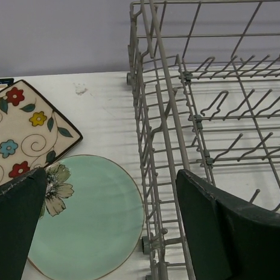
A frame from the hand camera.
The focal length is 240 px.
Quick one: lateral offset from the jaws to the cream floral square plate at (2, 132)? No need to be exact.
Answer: 0.22 m to the left, more or less.
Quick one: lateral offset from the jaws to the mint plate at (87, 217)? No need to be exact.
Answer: 0.05 m to the left, more or less.
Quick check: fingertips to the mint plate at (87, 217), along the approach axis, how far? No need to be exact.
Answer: The mint plate at (87, 217) is 0.07 m ahead.
